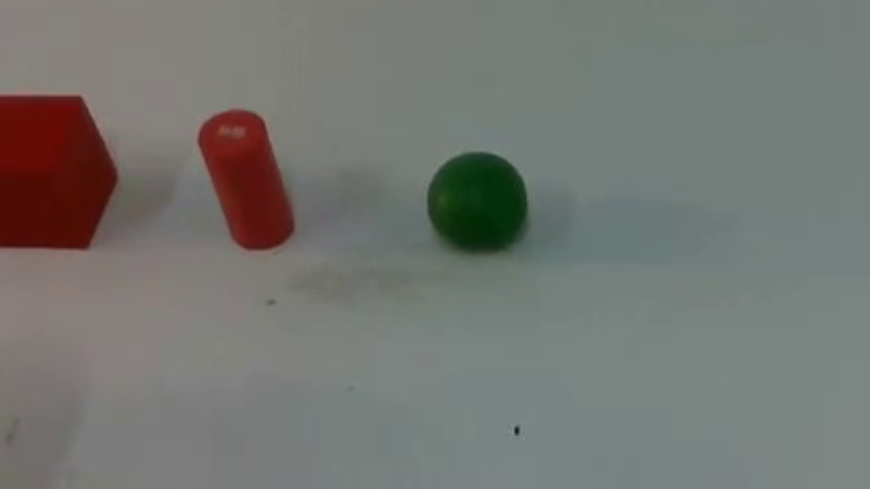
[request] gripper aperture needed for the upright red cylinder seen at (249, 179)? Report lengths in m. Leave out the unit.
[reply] 0.028
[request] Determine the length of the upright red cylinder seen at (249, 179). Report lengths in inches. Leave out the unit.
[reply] 2.6
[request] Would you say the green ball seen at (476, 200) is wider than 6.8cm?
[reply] No
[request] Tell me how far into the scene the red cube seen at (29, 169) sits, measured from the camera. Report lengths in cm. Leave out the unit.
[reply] 54.0
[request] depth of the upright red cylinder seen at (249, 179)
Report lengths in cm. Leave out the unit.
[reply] 54.1
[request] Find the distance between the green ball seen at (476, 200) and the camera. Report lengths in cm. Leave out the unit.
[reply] 54.5
